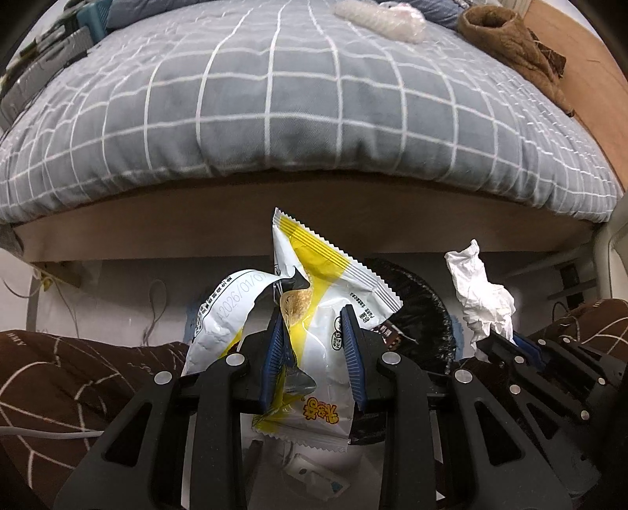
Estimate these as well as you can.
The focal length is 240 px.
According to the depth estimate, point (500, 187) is 19cm from the camera.
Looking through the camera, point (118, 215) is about 22cm away.
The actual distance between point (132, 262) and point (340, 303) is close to 72cm.
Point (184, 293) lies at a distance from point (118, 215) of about 39cm.
